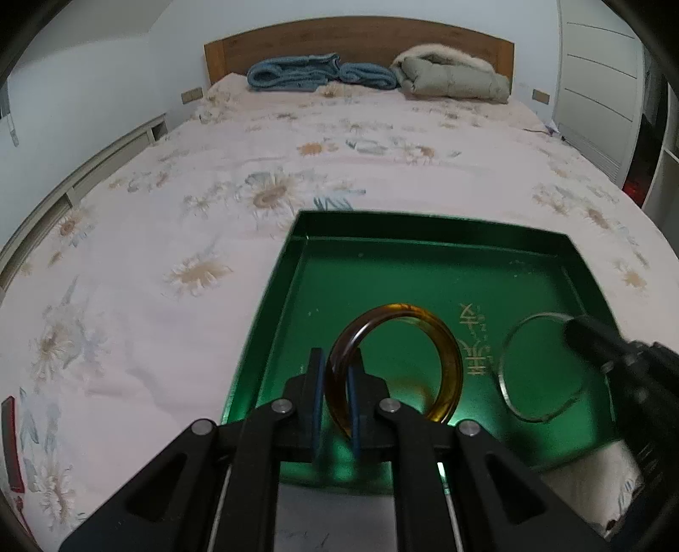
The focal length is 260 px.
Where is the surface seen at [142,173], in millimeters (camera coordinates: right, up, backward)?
(-534, 309, -522)

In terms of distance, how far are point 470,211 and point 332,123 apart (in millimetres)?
479

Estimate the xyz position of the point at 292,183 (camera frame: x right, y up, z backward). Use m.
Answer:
(-0.064, 0.147, -0.352)

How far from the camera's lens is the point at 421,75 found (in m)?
0.760

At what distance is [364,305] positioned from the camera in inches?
7.90

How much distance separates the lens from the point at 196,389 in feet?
0.523

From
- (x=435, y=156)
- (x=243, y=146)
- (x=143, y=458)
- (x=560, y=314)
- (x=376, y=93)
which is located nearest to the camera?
(x=143, y=458)

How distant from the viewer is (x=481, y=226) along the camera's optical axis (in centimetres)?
22.3

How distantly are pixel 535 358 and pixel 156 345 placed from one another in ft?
1.026

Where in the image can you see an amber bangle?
(450, 361)

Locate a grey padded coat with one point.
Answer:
(454, 74)

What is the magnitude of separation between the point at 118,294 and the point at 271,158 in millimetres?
353

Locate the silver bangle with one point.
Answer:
(508,401)

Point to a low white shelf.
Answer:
(106, 157)

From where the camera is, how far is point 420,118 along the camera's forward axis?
62.6 centimetres

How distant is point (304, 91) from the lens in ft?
2.966

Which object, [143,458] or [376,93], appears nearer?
[143,458]

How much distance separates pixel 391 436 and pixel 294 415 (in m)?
0.030

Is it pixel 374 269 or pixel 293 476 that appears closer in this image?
pixel 293 476

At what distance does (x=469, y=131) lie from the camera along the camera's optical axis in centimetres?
54.8

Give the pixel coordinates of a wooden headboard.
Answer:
(357, 43)

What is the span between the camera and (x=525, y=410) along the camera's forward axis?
0.129m

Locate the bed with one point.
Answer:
(297, 140)
